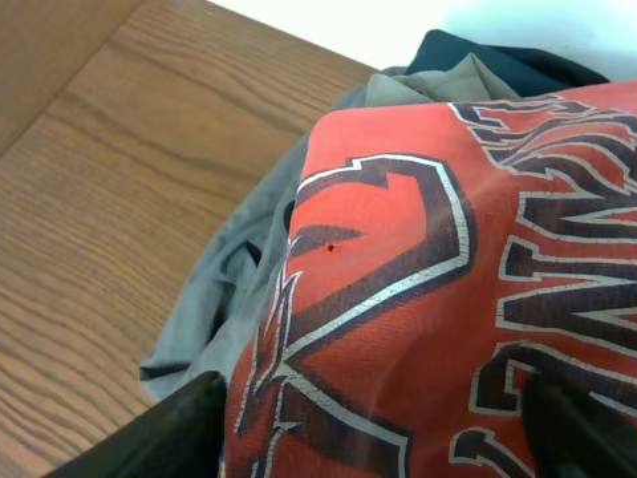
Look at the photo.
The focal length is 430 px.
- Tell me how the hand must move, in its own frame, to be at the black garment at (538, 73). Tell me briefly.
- Go 0.090 metres right, 0.050 metres up and 0.184 metres forward.
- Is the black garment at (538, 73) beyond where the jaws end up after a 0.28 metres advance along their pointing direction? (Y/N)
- N
